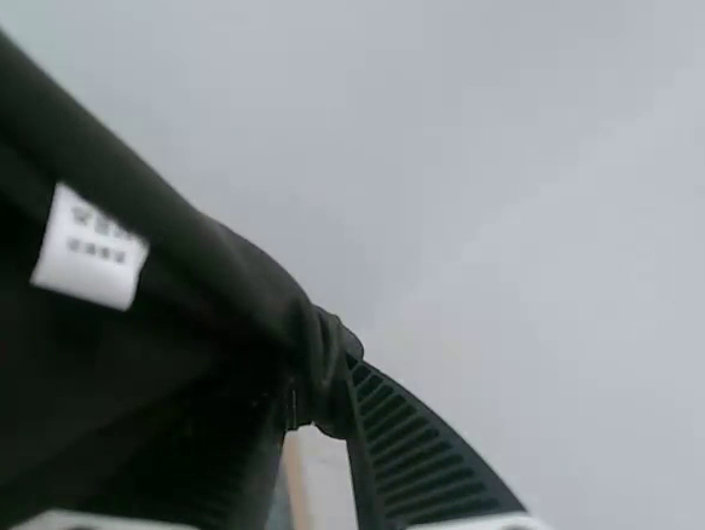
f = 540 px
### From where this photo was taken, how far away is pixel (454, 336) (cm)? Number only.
62.4

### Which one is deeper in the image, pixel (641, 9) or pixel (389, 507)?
pixel (641, 9)

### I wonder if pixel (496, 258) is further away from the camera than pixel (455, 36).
yes

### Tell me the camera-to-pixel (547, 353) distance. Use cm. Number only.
54.6

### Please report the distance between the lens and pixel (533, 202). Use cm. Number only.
60.0

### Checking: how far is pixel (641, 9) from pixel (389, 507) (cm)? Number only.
54.9

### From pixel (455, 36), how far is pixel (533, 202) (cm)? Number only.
19.8

